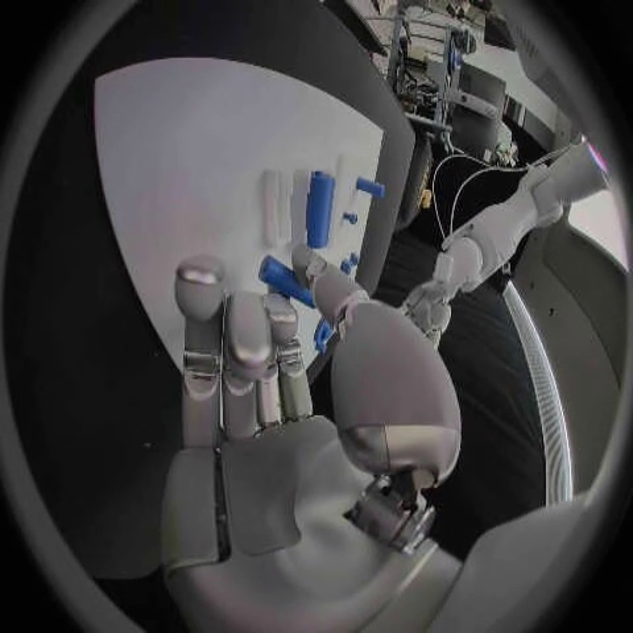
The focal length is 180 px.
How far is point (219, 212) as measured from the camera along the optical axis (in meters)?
0.109

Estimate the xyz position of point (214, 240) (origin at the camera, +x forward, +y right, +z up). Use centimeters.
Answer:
(11.5, -7.2, 4.5)

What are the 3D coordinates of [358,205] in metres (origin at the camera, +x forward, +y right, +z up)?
(0.279, 0.081, 0.154)

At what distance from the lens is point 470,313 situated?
1.420 meters

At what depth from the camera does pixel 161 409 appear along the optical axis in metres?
0.121

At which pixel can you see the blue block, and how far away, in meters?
[319, 203], 0.152 meters

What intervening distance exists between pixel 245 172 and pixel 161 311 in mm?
102

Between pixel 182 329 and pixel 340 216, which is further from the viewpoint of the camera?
pixel 340 216

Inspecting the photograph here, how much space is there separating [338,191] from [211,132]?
17.2 centimetres

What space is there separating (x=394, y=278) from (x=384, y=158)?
4.945 feet

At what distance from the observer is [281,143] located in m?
0.121

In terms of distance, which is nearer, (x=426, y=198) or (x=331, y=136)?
(x=331, y=136)

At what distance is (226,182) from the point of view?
10.3 cm

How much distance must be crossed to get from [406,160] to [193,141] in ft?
2.073

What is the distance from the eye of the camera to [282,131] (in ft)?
0.379

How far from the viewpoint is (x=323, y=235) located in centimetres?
17.4

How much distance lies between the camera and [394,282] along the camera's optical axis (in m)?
1.596

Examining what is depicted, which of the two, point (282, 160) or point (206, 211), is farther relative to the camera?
point (282, 160)
